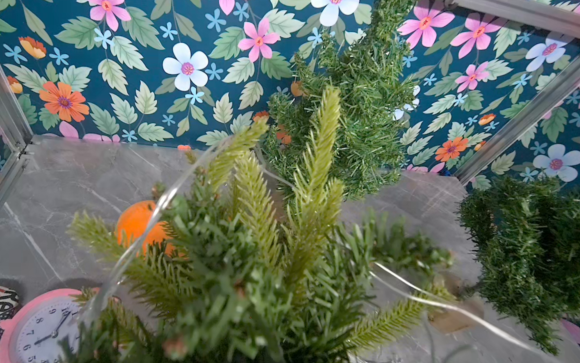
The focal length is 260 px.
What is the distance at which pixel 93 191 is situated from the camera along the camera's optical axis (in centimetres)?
46.5

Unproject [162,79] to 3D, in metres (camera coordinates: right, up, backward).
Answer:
(-0.257, 0.190, -0.498)

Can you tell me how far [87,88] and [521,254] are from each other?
735 millimetres

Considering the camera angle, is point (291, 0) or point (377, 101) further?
point (291, 0)

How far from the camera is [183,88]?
52.0 cm

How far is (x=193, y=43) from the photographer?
1.536 feet

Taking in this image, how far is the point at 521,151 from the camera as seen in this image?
0.78 metres

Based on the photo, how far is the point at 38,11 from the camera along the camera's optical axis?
379mm

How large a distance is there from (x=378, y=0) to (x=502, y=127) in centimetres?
70.1

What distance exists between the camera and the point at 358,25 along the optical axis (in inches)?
20.31

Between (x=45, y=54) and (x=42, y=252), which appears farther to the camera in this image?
(x=45, y=54)

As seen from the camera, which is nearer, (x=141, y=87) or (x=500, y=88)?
(x=141, y=87)

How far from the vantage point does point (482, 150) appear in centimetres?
84.8

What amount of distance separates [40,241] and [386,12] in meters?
0.58

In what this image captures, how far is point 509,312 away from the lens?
1.211 ft

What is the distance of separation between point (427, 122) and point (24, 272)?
88.8 cm

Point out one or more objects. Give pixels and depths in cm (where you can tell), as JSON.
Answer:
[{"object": "pink round clock", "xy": [38, 331], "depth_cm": 29.4}, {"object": "orange ball", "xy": [136, 222]}]

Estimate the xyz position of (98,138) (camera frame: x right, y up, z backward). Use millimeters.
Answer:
(-439, 92, -550)
